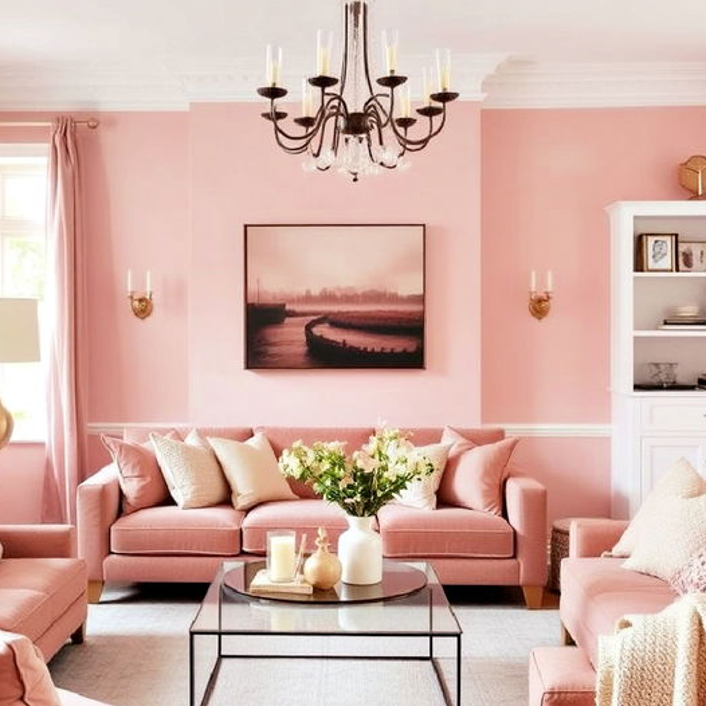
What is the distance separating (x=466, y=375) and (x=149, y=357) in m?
1.90

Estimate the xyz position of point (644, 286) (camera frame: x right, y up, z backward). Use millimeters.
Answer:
(1737, 393, -6139)

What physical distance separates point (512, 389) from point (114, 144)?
280 centimetres

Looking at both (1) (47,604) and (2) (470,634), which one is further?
(2) (470,634)

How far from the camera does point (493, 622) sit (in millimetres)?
4792

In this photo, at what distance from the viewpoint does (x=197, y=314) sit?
19.5ft

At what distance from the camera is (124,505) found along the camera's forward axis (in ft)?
17.1

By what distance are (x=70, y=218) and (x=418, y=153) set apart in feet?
6.78

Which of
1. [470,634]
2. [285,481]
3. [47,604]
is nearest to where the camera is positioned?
[47,604]

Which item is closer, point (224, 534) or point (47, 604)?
point (47, 604)

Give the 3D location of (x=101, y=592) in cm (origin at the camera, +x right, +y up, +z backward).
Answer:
(-127, -121, -509)

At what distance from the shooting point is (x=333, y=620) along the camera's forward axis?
139 inches

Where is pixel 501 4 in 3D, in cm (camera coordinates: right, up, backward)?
(70, 163, -488)

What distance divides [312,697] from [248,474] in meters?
1.70

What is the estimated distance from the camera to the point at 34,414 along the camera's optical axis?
636 centimetres

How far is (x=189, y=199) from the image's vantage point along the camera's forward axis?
602cm

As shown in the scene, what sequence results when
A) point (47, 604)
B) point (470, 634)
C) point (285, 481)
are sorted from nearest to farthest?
point (47, 604)
point (470, 634)
point (285, 481)

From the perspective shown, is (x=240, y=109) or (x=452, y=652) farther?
(x=240, y=109)

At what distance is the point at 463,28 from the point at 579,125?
3.96 feet

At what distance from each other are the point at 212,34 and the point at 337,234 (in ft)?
4.32

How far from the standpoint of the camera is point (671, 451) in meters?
5.79

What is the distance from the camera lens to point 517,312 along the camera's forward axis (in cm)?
613

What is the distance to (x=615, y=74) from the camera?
601 cm
